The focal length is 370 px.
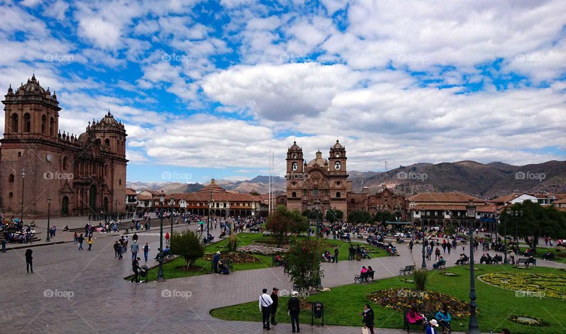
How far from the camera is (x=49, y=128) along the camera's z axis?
4284 cm

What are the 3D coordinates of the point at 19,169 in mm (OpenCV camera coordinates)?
(-29219, 262, 40625)

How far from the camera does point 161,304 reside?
12.6m

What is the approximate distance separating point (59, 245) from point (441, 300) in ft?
84.0

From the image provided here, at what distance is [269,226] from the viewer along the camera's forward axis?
30.7 m

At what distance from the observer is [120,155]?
61.7m

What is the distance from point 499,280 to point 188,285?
1551 cm

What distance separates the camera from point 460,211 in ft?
230

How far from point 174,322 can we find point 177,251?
331 inches

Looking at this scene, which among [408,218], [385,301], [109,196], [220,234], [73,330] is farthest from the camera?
[408,218]

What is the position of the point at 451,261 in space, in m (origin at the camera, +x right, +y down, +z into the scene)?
(12.02, 6.76, 26.05)

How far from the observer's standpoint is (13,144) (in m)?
40.8

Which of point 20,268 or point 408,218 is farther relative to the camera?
point 408,218

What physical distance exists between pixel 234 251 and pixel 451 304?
15.1 meters

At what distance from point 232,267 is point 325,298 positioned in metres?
6.85

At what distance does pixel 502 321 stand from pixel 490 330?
3.94 feet

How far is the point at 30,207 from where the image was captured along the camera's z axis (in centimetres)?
4016

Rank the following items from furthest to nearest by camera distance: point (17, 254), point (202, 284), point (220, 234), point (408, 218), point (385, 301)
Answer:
point (408, 218), point (220, 234), point (17, 254), point (202, 284), point (385, 301)

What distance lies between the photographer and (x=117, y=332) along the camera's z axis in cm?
971

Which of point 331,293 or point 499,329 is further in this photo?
point 331,293

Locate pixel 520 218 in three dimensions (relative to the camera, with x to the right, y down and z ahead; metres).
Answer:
(21.31, 4.61, 32.88)

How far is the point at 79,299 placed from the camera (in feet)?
41.6

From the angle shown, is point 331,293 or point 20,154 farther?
point 20,154
